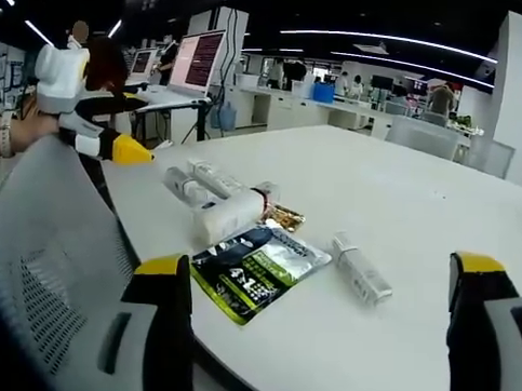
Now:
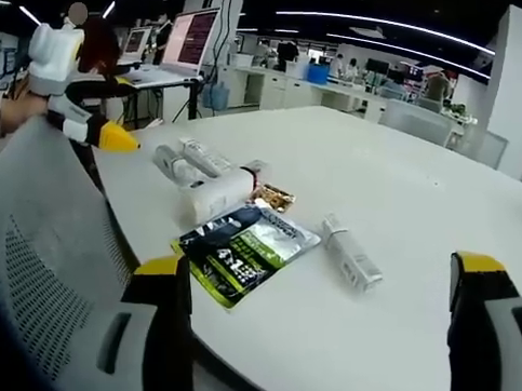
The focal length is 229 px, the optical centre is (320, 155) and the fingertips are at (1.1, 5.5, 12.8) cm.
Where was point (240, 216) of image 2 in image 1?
[252, 237]
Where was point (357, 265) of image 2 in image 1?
[367, 281]
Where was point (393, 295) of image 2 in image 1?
[403, 308]
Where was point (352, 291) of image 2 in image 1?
[363, 306]
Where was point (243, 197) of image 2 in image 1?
[254, 217]
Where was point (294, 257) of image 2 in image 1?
[305, 275]
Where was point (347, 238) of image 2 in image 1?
[357, 255]
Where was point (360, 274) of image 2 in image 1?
[370, 290]
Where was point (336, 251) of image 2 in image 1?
[347, 268]
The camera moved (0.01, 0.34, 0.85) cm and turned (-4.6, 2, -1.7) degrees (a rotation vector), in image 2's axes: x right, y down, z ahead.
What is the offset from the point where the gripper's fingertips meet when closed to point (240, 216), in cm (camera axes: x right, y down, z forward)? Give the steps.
Match in image 1: (252, 237)
Lens distortion: small
With the camera's turn undone = (252, 237) rotated by (4.6, -2, 1.7) degrees = (243, 215)
Disparity in x = 243 − 240 = 3 px, too small to triangulate
Depth ≈ 29.3 cm
Right of the camera ≈ -10.9 cm
Down from the camera ≈ 8.4 cm
From the fingertips = (right, down, depth) − fingertips = (-10.9, 8.4, 29.3) − (1.1, 5.5, 12.8) = (-12.0, 2.9, 16.5) cm
If I closed now, would that point be between the fingertips? no
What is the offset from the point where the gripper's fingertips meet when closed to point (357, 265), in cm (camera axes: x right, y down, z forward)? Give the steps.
Match in image 1: (367, 281)
Lens distortion: too large to triangulate
Depth ≈ 22.3 cm
Right of the camera ≈ 4.0 cm
Down from the camera ≈ 11.8 cm
From the fingertips = (right, down, depth) − fingertips = (4.0, 11.8, 22.3) − (1.1, 5.5, 12.8) = (2.9, 6.3, 9.5) cm
If I closed now, would that point be between the fingertips? no
